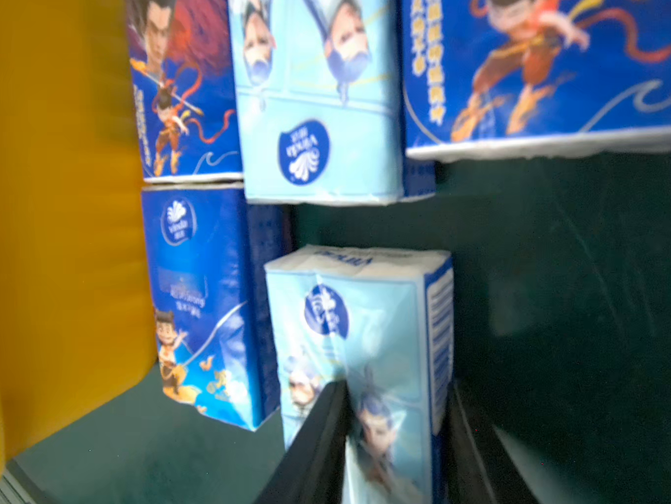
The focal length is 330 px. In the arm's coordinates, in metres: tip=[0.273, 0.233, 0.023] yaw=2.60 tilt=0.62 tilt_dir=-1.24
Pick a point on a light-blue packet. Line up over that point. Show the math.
Light-blue packet: at (365, 316)
Spot straight below the gripper: (384, 408)
Offset right in the picture ≈ 0.000 m
Offset up in the picture ≈ 0.028 m
Picture right, in the arm's axes = (cos(yaw), sin(yaw)) = (cos(2.60), sin(2.60)) = (-0.857, 0.516)
Picture up, in the arm's axes = (-sin(yaw), cos(yaw)) = (-0.516, -0.857)
Move = offset right × picture right + offset up × picture up = 0.000 × (-0.857, 0.516) + 0.028 × (-0.516, -0.857) = (-0.014, -0.024) m
Target = tip + move = (0.273, 0.233) + (-0.014, -0.024) = (0.259, 0.209) m
Length of the move = √((-0.014)² + (-0.024)²) = 0.028 m
Lined up before moving (within 0.02 m)? 0.028 ≥ 0.02, so no
